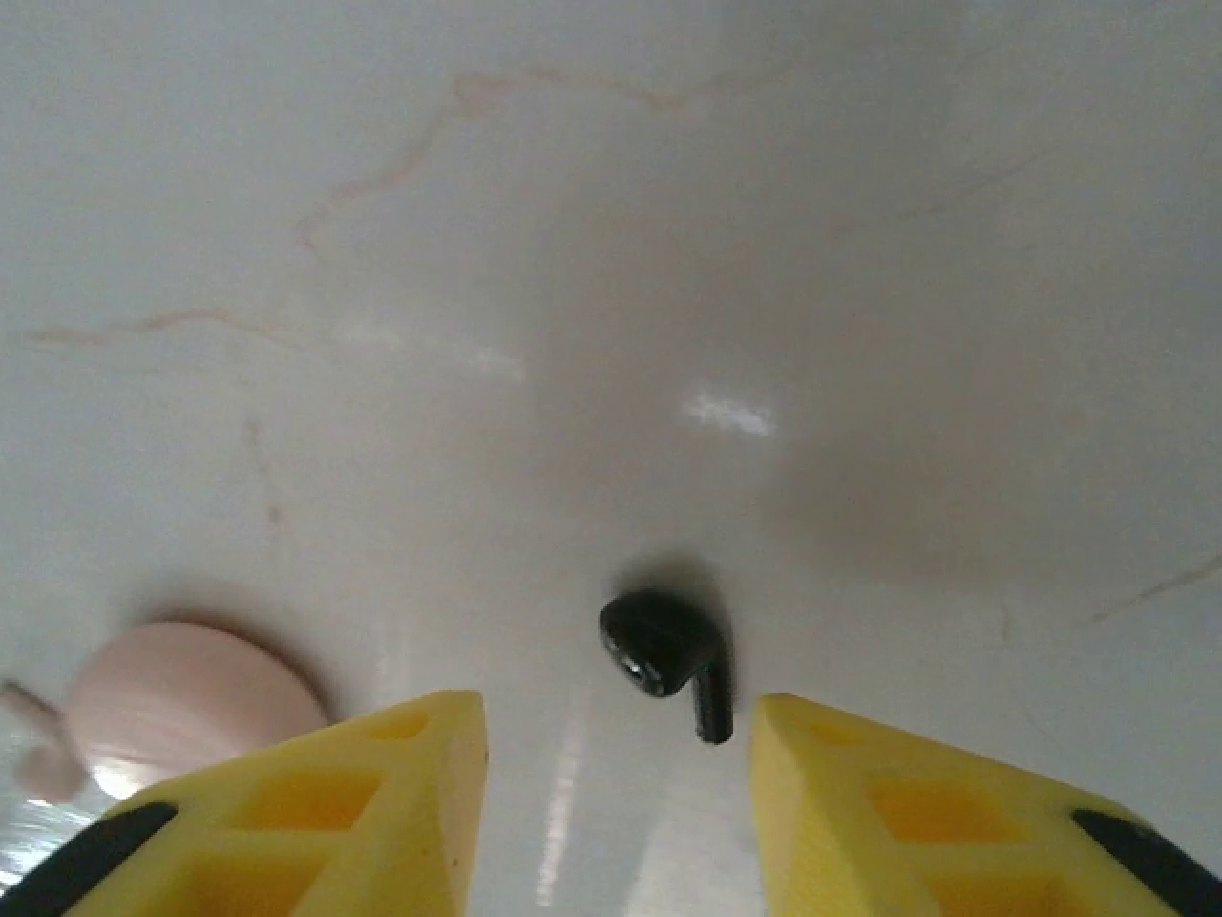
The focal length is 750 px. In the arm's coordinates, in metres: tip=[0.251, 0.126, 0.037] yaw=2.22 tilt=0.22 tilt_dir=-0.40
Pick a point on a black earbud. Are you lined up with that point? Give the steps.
Black earbud: pixel (665, 654)
Spot straight below the gripper: (642, 619)
Error right in the picture ≈ 0.003 m
Error up in the picture ≈ -0.004 m
Picture right, in the arm's axes = (cos(yaw), sin(yaw)) = (cos(2.22), sin(2.22)) = (-0.605, 0.797)
Picture up, in the arm's axes = (-sin(yaw), cos(yaw)) = (-0.797, -0.605)
Move = error right × picture right + error up × picture up = 0.003 × (-0.605, 0.797) + (-0.004) × (-0.797, -0.605) = (0.001, 0.005) m
Target = tip + move = (0.251, 0.126) + (0.001, 0.005) = (0.252, 0.131) m
Distance to move = √(0.001² + 0.005²) = 0.005 m
Lined up (within 0.02 m)? 0.005 < 0.02, so yes
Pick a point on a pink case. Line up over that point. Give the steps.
Pink case: pixel (182, 698)
Spot straight below the gripper: (642, 619)
Error right in the picture ≈ -0.079 m
Error up in the picture ≈ -0.027 m
Picture right, in the arm's axes = (cos(yaw), sin(yaw)) = (cos(2.22), sin(2.22)) = (-0.605, 0.797)
Picture up, in the arm's axes = (-sin(yaw), cos(yaw)) = (-0.797, -0.605)
Move = error right × picture right + error up × picture up = -0.079 × (-0.605, 0.797) + (-0.027) × (-0.797, -0.605) = (0.069, -0.047) m
Target = tip + move = (0.251, 0.126) + (0.069, -0.047) = (0.320, 0.079) m
Distance to move = √(0.069² + (-0.047)²) = 0.083 m
Lined up to begin with (within 0.02 m)? 0.083 ≥ 0.02, so no
